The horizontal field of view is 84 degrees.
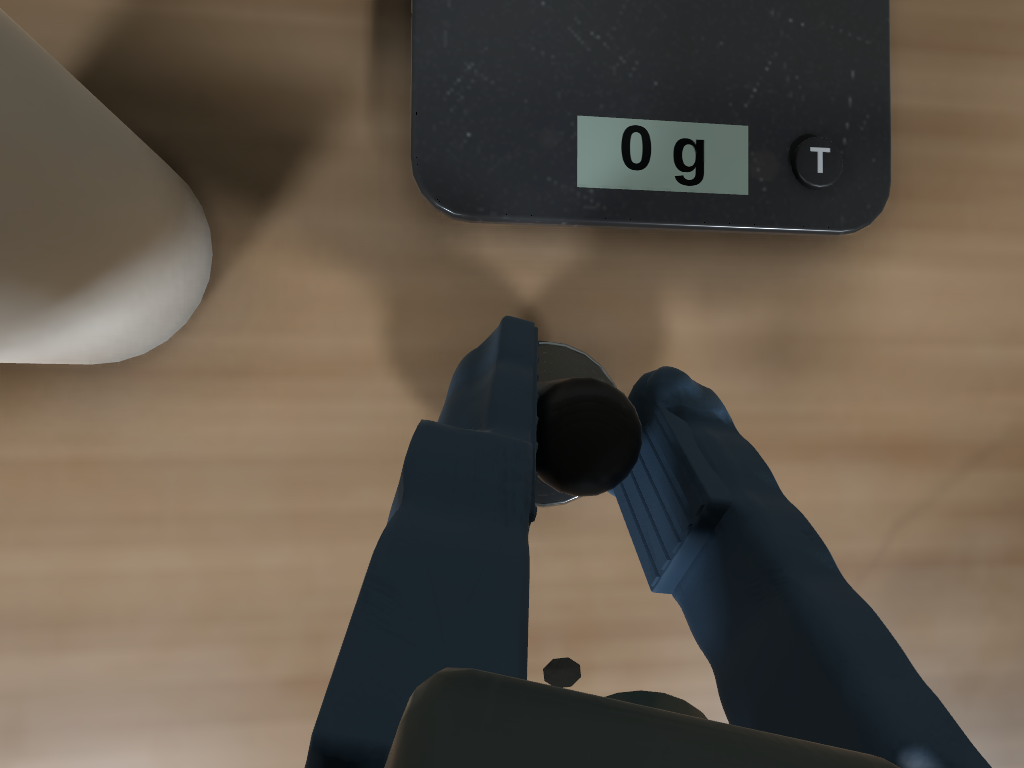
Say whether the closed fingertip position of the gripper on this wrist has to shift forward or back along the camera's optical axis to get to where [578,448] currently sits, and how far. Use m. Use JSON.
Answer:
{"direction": "back", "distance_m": 0.033}

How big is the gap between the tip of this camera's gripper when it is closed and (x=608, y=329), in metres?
0.067

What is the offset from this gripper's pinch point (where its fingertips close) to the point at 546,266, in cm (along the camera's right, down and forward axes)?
(0.9, -4.1, 5.4)

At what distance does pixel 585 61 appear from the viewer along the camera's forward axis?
189 mm

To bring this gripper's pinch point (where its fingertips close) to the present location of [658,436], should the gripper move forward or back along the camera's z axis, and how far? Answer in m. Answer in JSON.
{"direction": "back", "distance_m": 0.026}

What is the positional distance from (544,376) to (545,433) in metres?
0.059

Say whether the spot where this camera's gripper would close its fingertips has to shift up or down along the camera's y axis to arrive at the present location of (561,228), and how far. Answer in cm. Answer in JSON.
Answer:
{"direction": "up", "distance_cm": 5.5}

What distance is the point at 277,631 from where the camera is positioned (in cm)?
19.2

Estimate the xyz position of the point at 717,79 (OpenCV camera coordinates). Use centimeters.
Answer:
(7.1, -10.5, 19.4)

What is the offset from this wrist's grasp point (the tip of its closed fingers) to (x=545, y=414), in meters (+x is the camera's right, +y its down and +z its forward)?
(0.004, 0.008, -0.033)

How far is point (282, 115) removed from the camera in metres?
0.196

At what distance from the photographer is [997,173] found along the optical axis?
22.6cm

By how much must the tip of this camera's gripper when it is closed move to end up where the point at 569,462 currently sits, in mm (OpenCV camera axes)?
(9, 18, -34)

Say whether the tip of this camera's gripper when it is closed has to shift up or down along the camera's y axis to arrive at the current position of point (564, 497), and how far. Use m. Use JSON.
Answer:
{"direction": "down", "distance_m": 0.037}

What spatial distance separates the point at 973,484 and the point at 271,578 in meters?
0.266

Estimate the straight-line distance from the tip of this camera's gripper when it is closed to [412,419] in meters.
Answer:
0.063

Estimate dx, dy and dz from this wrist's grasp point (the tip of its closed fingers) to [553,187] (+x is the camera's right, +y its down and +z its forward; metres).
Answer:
(0.011, -0.063, 0.037)

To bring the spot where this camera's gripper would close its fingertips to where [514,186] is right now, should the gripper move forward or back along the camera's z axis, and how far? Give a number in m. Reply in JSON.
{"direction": "forward", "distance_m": 0.035}

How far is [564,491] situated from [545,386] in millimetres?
25

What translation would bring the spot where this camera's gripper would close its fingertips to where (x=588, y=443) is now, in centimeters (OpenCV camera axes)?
(1.3, 1.4, -3.3)
